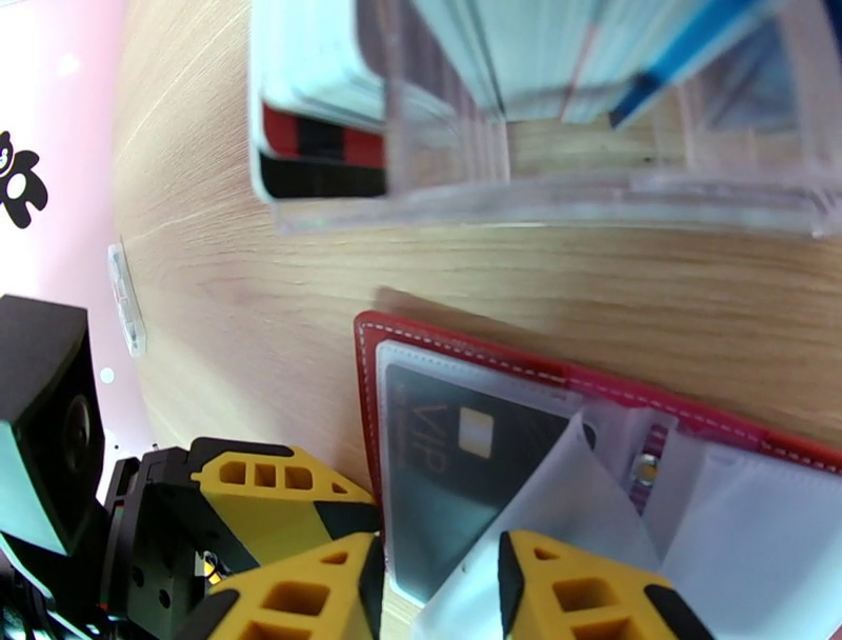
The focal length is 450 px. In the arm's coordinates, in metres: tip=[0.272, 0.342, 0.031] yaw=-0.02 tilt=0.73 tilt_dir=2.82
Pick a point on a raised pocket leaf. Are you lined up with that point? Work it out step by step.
Raised pocket leaf: at (558, 474)
Spot straight below the gripper: (488, 515)
Gap right in the image ≈ 0.018 m
Gap up in the image ≈ 0.021 m
Image right, in the arm's axes = (cos(yaw), sin(yaw)) = (cos(-0.02), sin(-0.02)) = (1.000, -0.020)
Image up, in the arm's axes = (-sin(yaw), cos(yaw)) = (0.020, 1.000)
Move = gap right · image right + gap up · image up = 0.018 · (1.000, -0.020) + 0.021 · (0.020, 1.000) = (0.018, 0.021) m
New position = tip + move = (0.272, 0.342) + (0.018, 0.021) = (0.290, 0.363) m
Distance to move = √(0.018² + 0.021²) = 0.028 m
Lined up (within 0.02 m)? 0.028 ≥ 0.02, so no
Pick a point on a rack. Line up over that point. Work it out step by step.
Rack: at (590, 194)
Spot straight below the gripper: (488, 515)
Gap right in the image ≈ 0.016 m
Gap up in the image ≈ 0.075 m
Image right, in the arm's axes = (cos(yaw), sin(yaw)) = (cos(-0.02), sin(-0.02)) = (1.000, -0.020)
Image up, in the arm's axes = (-sin(yaw), cos(yaw)) = (0.020, 1.000)
Move = gap right · image right + gap up · image up = 0.016 · (1.000, -0.020) + 0.075 · (0.020, 1.000) = (0.018, 0.075) m
New position = tip + move = (0.272, 0.342) + (0.018, 0.075) = (0.290, 0.417) m
Distance to move = √(0.018² + 0.075²) = 0.077 m
Lined up already (within 0.02 m)? 0.077 ≥ 0.02, so no
